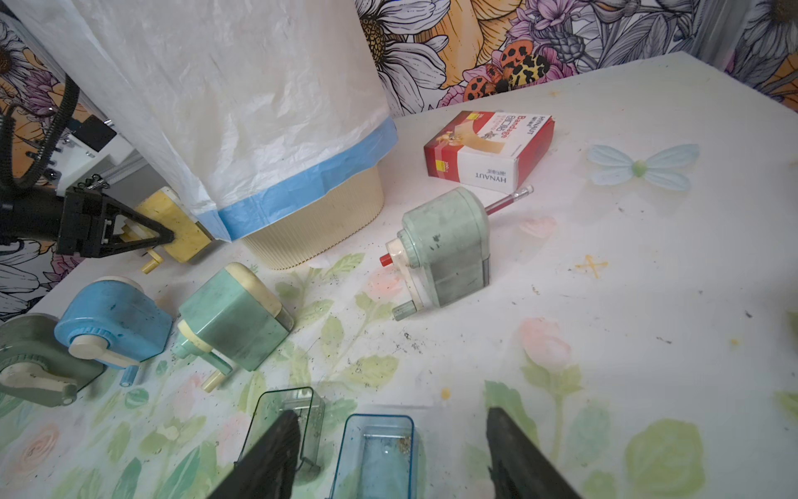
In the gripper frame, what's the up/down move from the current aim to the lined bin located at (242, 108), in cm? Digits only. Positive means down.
-8.9
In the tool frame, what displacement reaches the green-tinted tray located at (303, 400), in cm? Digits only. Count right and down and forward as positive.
[-7.6, 11.7, 10.0]
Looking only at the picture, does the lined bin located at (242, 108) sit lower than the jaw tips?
no
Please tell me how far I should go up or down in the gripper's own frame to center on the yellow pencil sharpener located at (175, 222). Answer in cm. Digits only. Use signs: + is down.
4.0
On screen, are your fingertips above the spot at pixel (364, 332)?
no
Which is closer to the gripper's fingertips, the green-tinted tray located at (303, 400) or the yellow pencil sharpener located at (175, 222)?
green-tinted tray
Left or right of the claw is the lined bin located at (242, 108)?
left
